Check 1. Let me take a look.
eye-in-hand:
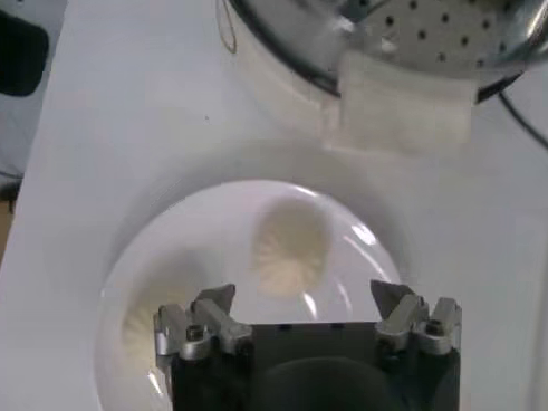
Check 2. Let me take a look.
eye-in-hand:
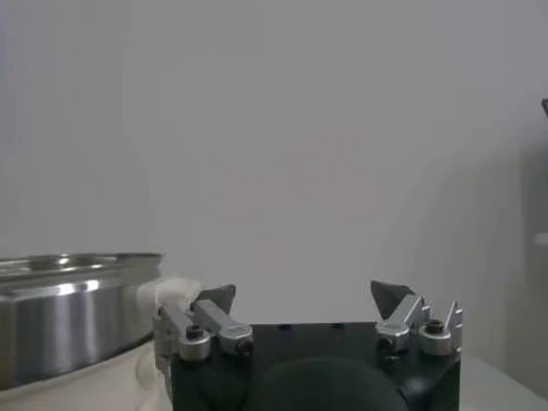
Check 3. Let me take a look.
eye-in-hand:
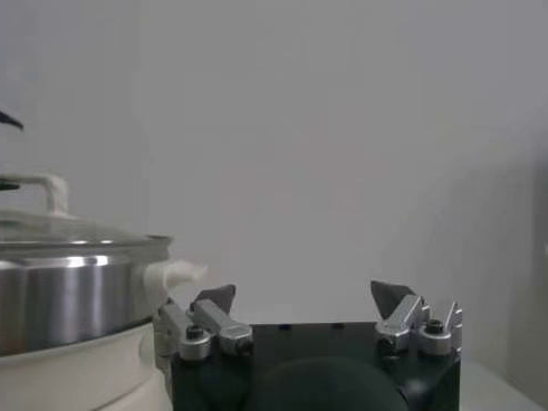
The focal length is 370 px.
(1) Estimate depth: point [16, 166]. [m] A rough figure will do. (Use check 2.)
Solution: 0.72
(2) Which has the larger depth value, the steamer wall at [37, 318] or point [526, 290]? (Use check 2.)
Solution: point [526, 290]
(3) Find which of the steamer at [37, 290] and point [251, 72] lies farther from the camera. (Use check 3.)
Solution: point [251, 72]
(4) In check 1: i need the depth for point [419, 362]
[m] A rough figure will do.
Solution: 0.15
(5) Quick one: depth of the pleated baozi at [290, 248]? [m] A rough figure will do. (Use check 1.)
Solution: 0.40
